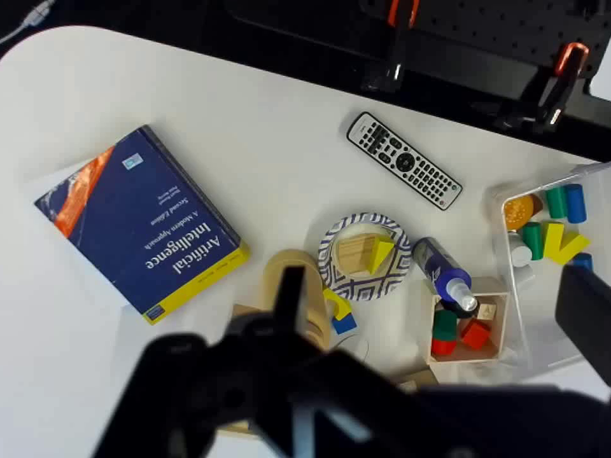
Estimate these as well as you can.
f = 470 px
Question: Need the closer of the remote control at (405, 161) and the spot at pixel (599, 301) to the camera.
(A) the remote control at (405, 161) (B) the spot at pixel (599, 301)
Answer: (B) the spot at pixel (599, 301)

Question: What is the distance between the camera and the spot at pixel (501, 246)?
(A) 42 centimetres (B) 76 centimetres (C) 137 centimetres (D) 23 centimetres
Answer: (B) 76 centimetres

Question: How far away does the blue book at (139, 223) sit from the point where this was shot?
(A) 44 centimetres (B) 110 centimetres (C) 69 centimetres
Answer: (C) 69 centimetres

